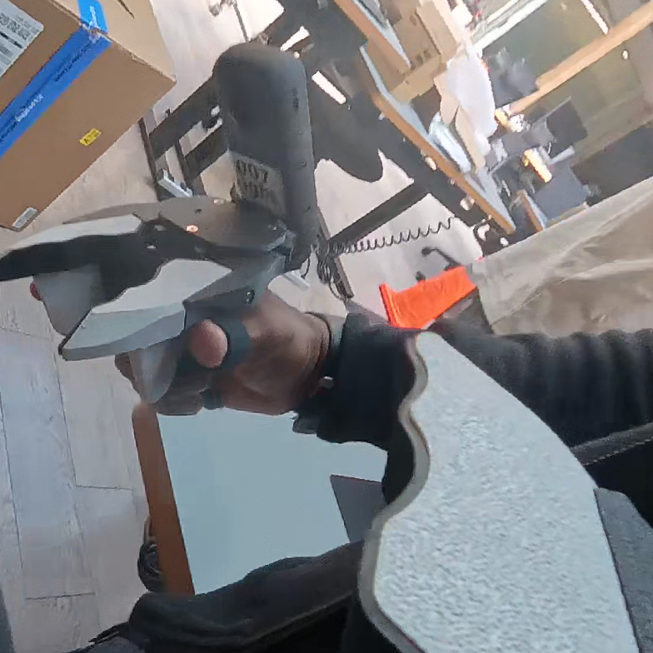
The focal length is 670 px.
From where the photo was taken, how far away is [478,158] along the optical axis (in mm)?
2541

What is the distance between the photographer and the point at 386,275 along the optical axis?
4.059m

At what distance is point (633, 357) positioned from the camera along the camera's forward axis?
426mm

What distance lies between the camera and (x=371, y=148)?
2.830m

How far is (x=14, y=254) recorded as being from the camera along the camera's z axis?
295 millimetres

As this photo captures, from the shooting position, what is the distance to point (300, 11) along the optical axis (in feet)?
5.928

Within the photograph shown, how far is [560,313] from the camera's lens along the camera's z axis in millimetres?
1324

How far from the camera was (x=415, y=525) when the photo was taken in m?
0.084
